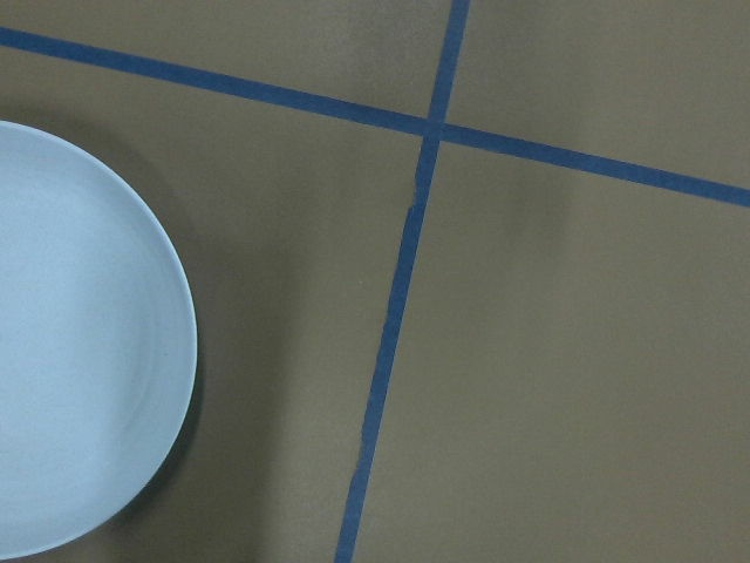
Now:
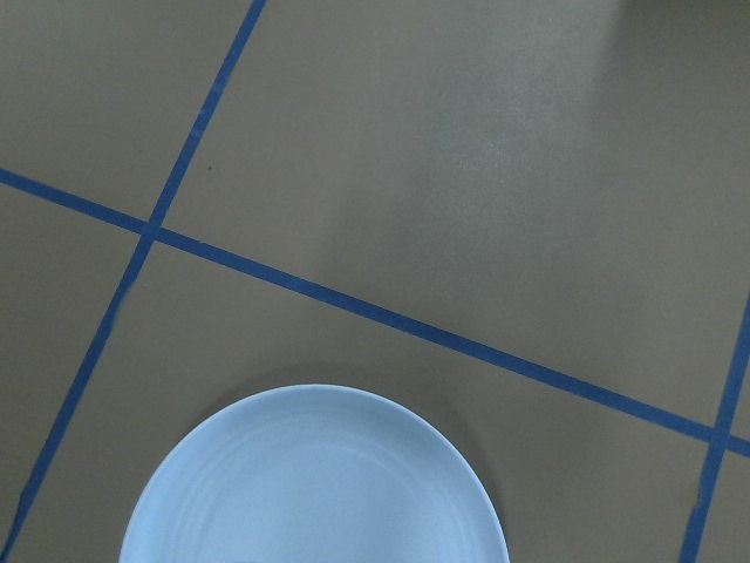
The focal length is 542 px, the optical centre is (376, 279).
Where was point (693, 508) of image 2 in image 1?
[409, 208]
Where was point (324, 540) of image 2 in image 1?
[3, 302]
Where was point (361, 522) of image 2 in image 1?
[42, 277]
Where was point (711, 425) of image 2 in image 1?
[424, 116]
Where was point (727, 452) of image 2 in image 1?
[442, 142]
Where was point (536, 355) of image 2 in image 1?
[220, 63]
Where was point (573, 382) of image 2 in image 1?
[266, 89]
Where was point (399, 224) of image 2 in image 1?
out of view
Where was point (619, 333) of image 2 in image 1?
[314, 24]
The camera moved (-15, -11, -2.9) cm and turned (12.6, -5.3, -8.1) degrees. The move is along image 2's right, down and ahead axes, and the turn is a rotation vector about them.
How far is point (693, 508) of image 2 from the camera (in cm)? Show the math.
In image 1: (409, 208)
Lens distortion: small
Without the rotation = (409, 208) rotated by (-12.6, 5.3, 8.1) degrees = (461, 336)
Shift in x = 461 − 693 = -232 px
Pixels from centre = 461 − 376 = 85 px
Depth = (focal length × move right − pixels from centre × move ahead) / shift = (542 × (-15) − 85 × (-2.9)) / (-232) = (-8130 − (-246.5)) / (-232) = -7883.5 / (-232) = 34.0 cm
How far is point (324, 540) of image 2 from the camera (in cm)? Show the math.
In image 1: (3, 302)
Lens distortion: small
Without the rotation = (3, 302) rotated by (-12.6, 5.3, 8.1) degrees = (58, 371)
Shift in x = 58 − 324 = -266 px
Pixels from centre = 58 − 376 = -318 px
Depth = (focal length × move right − pixels from centre × move ahead) / shift = (542 × (-15) − (-318) × (-2.9)) / (-266) = (-8130 − 922.2) / (-266) = -9052.2 / (-266) = 34.0 cm
